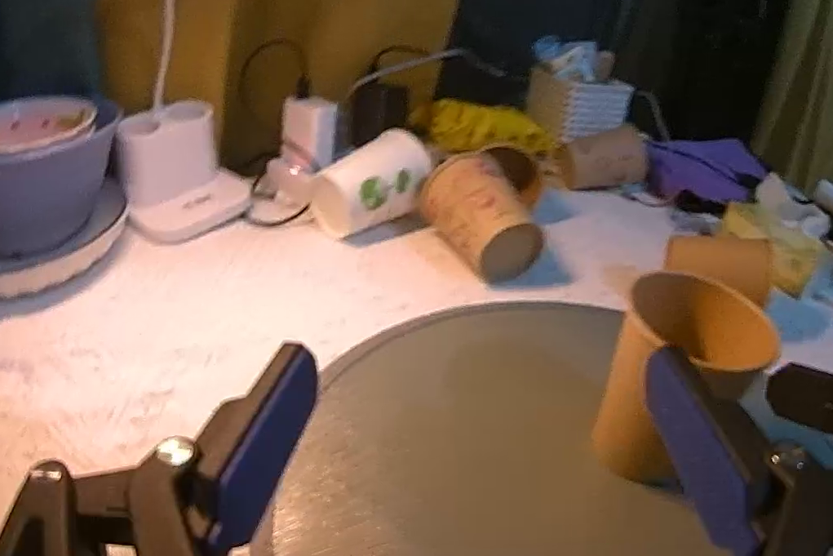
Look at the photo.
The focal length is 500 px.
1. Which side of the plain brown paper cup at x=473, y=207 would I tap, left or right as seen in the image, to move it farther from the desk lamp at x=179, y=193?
left
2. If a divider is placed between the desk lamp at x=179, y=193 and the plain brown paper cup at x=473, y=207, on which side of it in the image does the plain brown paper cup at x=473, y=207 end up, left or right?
right
